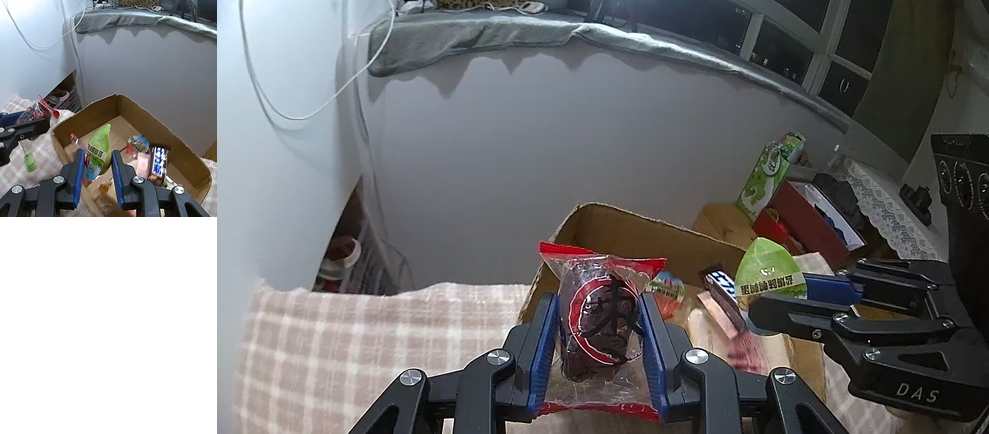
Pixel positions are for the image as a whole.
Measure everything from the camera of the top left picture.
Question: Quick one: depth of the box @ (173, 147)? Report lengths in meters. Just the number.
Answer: 0.212

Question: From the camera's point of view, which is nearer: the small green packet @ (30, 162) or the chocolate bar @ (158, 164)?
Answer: chocolate bar

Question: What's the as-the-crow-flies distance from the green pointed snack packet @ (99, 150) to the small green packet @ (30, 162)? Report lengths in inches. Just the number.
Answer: 9.2

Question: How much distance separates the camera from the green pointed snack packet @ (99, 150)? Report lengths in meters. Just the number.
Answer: 0.111

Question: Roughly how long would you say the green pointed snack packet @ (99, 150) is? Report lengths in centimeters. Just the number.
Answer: 4.7

